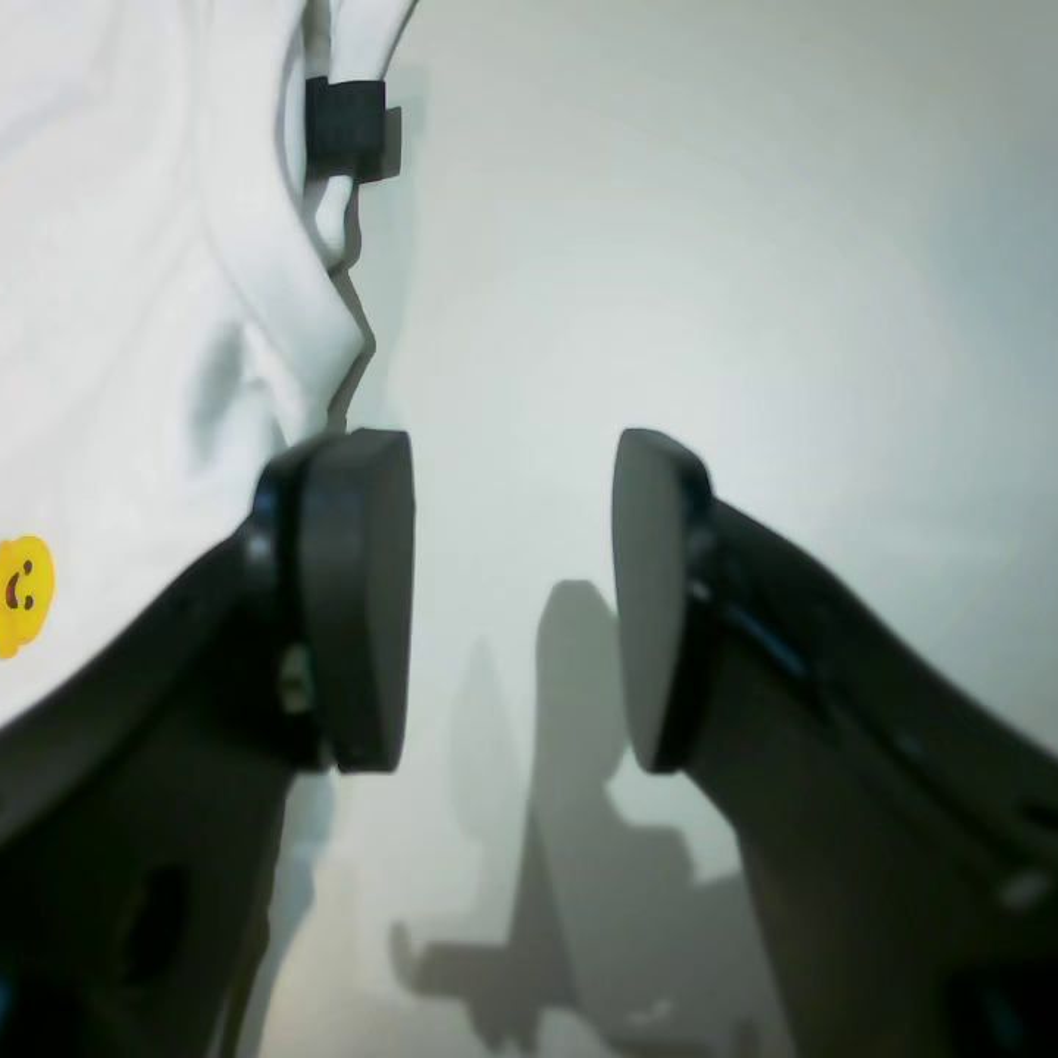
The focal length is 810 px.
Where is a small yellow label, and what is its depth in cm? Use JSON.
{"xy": [19, 578], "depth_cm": 22.7}
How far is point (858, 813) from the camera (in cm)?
6.3
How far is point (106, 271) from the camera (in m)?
0.228
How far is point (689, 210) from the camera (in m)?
0.189
